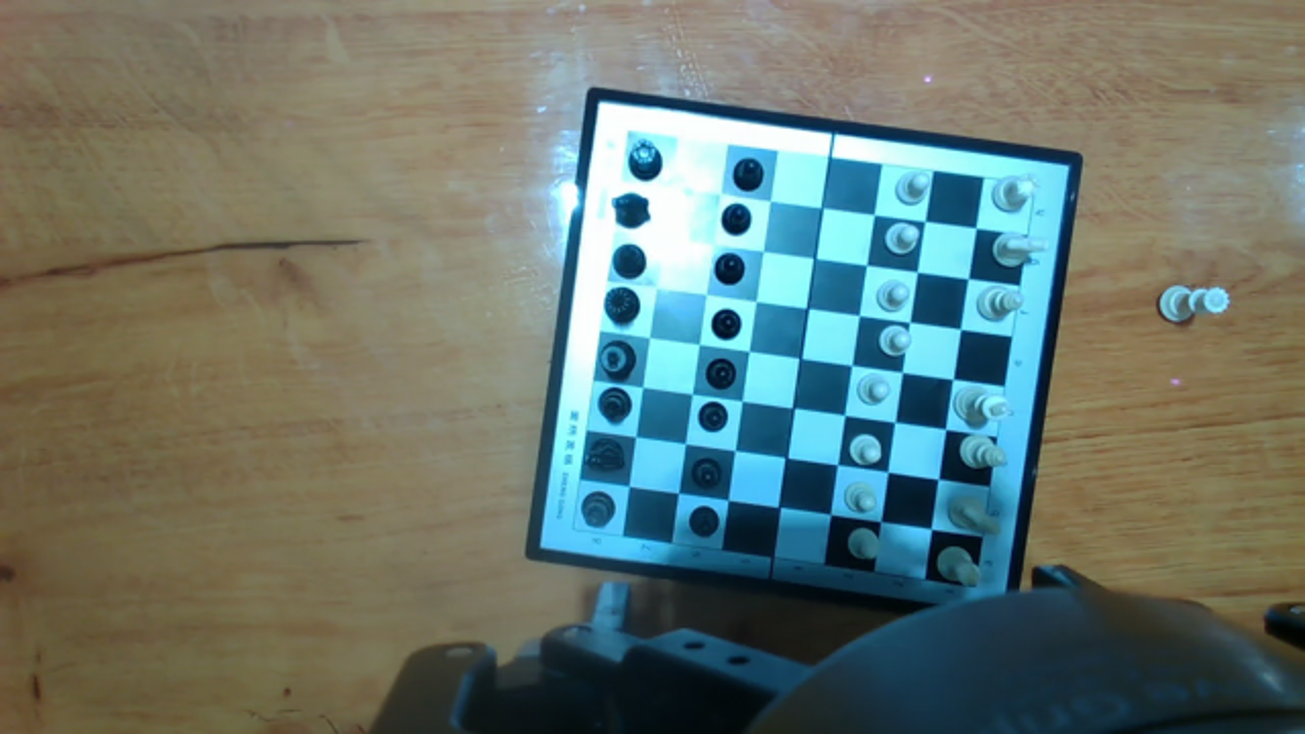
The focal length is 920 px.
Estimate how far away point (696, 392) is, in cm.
41.1
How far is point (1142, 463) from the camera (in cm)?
42.5
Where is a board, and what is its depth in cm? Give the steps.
Location: (755, 520)
Opposite edges: (558, 322), (1047, 388)
Apparent span = sqrt((1047 - 558)^2 + (388 - 322)^2) = 493 px
True span: about 22.0 cm
Depth = focal length * true span / apparent span = 920 * 22.0 / 493 = 41.1 cm
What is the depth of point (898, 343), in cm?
39.7
